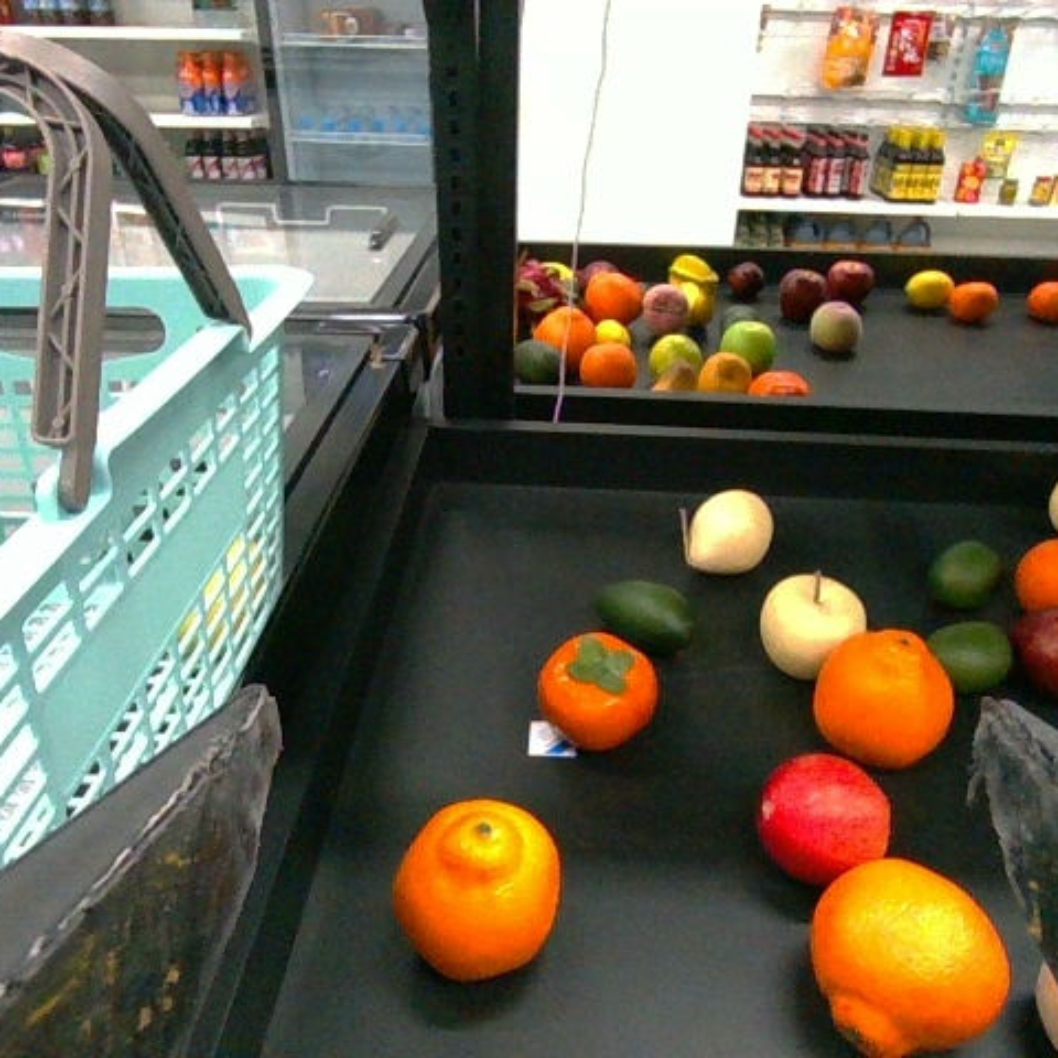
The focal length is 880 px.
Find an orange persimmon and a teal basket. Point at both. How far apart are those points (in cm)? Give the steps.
Orange persimmon: at (598, 691), depth ~ 62.4 cm
Teal basket: at (65, 554), depth ~ 23.7 cm
Offset in the image plane ~ 19.7 cm
Depth offset = 62.4 - 23.7 = 38.7 cm
Distance = sqrt(offset in the image plane**2 + depth offset**2) = sqrt(19.7**2 + 38.7**2) = 43.4 cm
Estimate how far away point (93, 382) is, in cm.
24.8
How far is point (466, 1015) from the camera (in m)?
0.476
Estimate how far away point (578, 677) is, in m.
0.629
